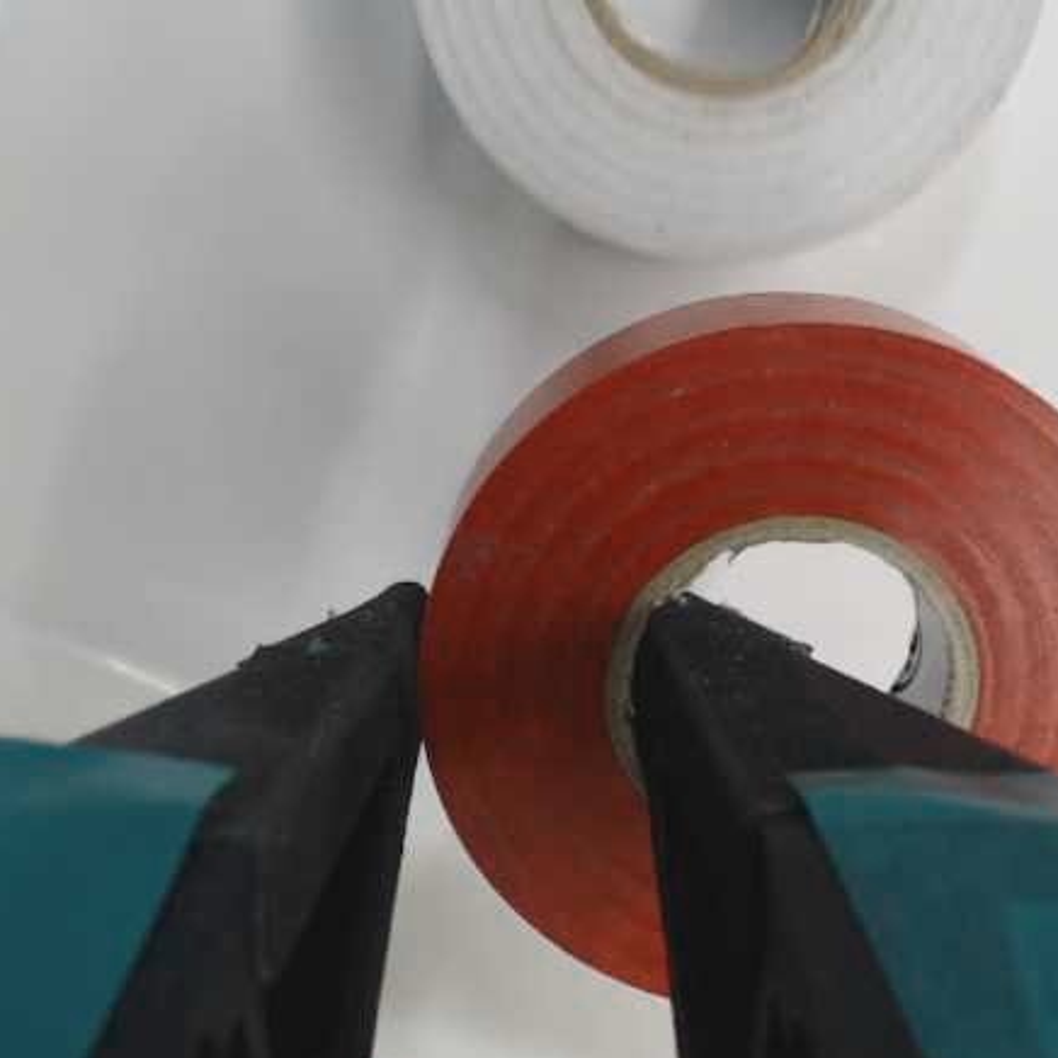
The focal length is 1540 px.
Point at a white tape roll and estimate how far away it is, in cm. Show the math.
Position in the image: (670, 156)
Endpoints: (469, 128), (976, 128)
Size in the image = 976 − 469 = 507 px
Actual size ≈ 6.1 cm
Depth = focal length × actual size / size in the image = 1540 × 6.1 / 507 = 18.5 cm
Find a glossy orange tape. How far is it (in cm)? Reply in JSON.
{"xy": [719, 413], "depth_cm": 13.1}
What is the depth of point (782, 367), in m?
0.129
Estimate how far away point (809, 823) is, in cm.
8.4
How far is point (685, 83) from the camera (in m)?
0.185
